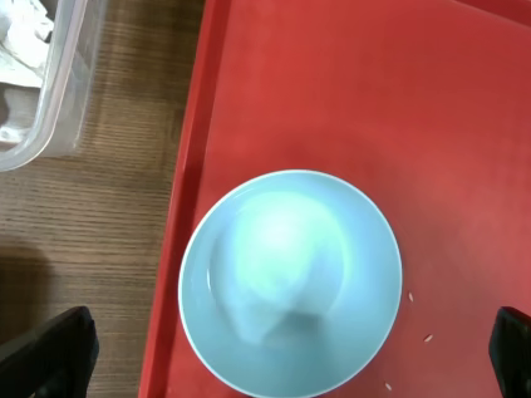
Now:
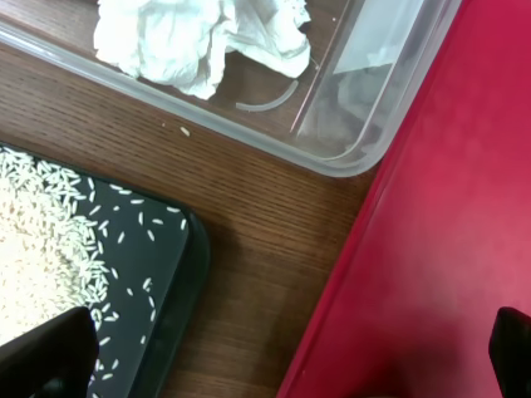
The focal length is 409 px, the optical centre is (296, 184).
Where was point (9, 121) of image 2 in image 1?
out of view
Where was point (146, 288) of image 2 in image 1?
out of view
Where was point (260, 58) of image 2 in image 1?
out of view
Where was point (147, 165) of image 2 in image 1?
out of view
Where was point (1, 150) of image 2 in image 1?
out of view
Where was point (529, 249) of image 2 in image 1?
[389, 199]
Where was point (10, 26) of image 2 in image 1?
out of view
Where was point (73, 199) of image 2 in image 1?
out of view
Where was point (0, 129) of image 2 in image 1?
out of view
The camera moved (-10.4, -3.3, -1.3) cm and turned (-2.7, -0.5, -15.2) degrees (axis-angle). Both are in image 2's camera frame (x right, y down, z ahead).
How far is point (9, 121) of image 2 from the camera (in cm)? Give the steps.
Same point in image 1: out of view, so can't triangulate
Depth by eye ~ 20.2 cm
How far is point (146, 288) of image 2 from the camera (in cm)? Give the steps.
Same point in image 1: out of view, so can't triangulate
Depth by eye ~ 22.6 cm
